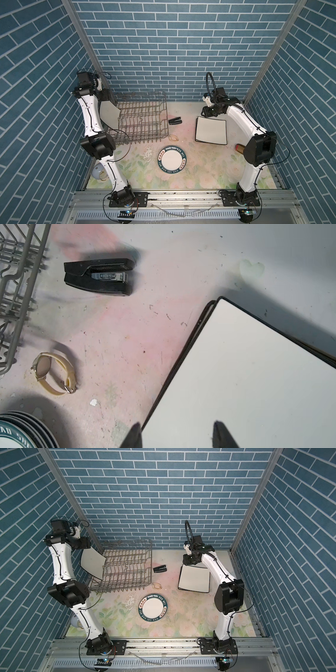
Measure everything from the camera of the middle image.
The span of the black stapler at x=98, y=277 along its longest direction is 10 cm.
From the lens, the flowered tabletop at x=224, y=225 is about 29 cm away.
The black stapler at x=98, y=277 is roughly 4 cm across.
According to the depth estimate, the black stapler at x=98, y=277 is 29 cm from the camera.
